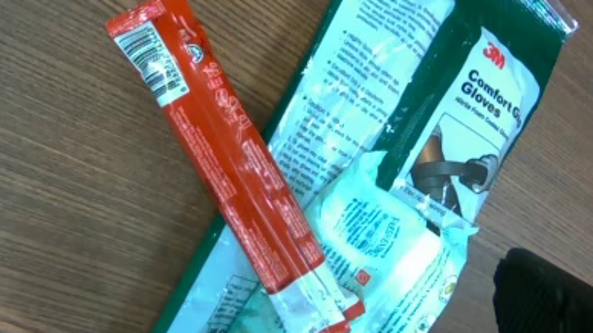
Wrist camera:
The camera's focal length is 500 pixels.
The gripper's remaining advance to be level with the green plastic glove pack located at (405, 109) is 13.5 centimeters.
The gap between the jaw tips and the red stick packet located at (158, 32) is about 11.9 centimeters.
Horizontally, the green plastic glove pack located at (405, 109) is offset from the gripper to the right.
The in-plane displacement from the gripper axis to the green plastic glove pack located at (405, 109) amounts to 7.6 centimeters to the right and 3.1 centimeters down.
